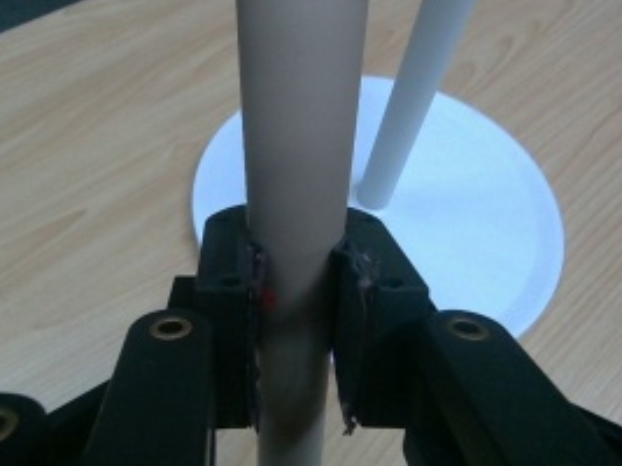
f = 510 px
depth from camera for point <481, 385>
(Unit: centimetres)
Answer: It's 6.4 cm away.
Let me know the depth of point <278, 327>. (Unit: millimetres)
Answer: 94 mm from the camera.
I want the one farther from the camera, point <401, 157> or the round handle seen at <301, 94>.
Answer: That would be point <401, 157>.
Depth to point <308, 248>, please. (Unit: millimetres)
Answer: I'd say 86 mm.
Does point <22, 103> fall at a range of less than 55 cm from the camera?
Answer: yes
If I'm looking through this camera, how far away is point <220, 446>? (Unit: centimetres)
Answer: Roughly 22.6 cm.
